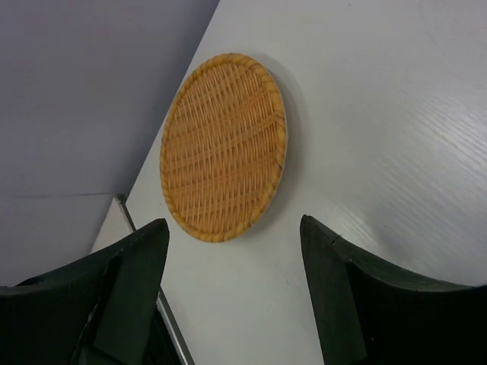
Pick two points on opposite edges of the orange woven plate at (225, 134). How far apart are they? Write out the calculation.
Physical size ≈ 17.3 cm
Edge pixels: (210, 241), (236, 54)
Apparent size = sqrt((236 - 210)^2 + (241 - 54)^2) = 189 px
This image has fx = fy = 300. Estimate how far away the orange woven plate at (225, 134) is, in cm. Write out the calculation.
Distance = focal length * physical size / apparent size = 300 * 17.3 / 189 = 27.5 cm
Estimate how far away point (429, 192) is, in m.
0.174
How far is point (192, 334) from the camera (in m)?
0.324
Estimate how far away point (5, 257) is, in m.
0.452
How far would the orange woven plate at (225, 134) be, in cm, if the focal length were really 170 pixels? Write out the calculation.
Distance = focal length * physical size / apparent size = 170 * 17.3 / 189 = 15.6 cm
